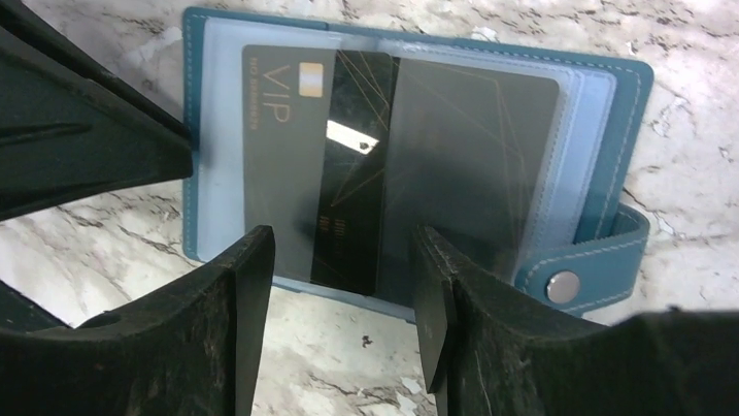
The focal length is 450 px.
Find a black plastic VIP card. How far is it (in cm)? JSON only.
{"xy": [318, 90], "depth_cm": 15.4}
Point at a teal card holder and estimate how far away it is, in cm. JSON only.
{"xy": [576, 276], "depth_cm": 11.8}
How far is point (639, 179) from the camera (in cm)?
13.6
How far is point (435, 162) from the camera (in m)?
0.148
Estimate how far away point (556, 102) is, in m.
0.132
